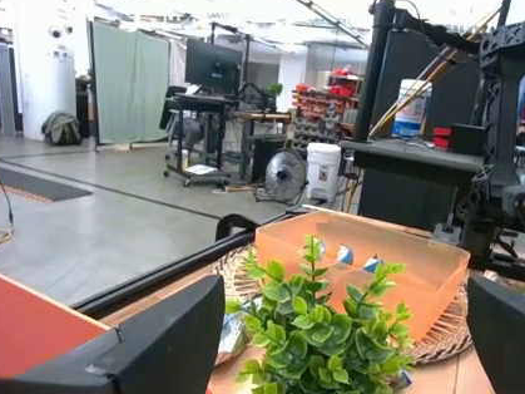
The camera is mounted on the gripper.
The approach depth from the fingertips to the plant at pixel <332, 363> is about 0.081 m.
